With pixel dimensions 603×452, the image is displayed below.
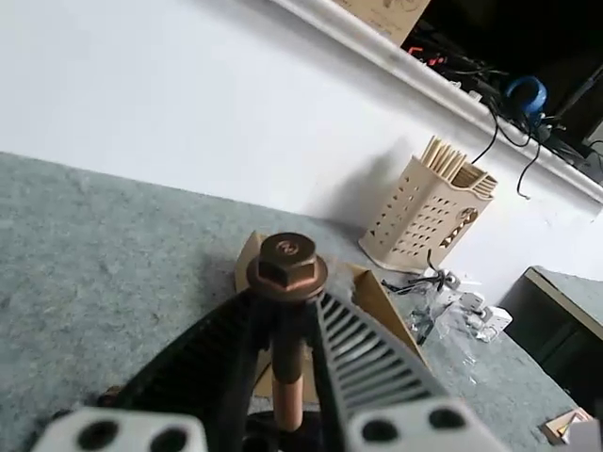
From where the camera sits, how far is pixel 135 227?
0.408m

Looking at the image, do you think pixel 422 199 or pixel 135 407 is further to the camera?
pixel 422 199

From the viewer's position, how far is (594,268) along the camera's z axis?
4.633ft

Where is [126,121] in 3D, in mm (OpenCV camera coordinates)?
(-183, -111, 447)

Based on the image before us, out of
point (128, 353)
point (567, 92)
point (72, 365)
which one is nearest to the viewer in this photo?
point (72, 365)

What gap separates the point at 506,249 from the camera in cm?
103.3

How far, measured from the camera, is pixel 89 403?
24.0cm

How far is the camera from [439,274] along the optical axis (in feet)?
2.102

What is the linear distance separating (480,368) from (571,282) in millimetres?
935

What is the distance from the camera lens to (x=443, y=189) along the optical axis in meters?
0.598

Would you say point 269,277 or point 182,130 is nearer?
point 269,277

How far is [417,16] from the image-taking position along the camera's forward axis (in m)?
0.579

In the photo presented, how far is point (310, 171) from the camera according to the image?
0.615 metres

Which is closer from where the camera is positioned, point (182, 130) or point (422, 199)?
point (182, 130)

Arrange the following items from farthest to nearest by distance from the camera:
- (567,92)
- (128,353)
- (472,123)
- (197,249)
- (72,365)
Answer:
(567,92) > (472,123) > (197,249) > (128,353) > (72,365)

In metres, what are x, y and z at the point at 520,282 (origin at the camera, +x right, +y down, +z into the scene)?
(0.617, 0.158, 1.202)

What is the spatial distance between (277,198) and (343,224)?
6.05 inches

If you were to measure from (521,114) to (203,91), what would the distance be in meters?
0.696

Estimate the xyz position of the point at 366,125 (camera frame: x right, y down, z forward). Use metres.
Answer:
(0.094, -0.147, 0.618)

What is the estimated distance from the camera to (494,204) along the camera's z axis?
2.934 ft

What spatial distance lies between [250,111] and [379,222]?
0.267 meters

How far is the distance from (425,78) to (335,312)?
0.571m

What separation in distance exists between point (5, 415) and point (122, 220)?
0.722 ft
